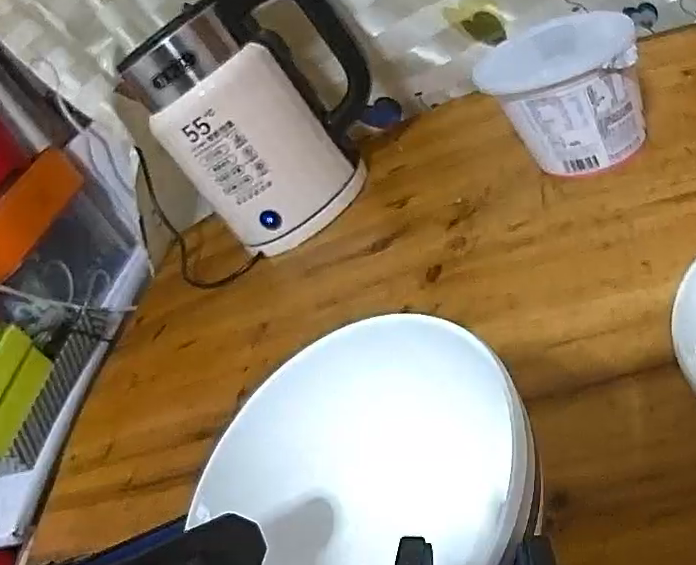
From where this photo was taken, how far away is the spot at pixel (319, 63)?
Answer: 57.0 centimeters
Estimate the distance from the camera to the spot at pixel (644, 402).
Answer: 25.4 centimeters
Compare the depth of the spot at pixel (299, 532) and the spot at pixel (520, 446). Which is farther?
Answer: The spot at pixel (299, 532)
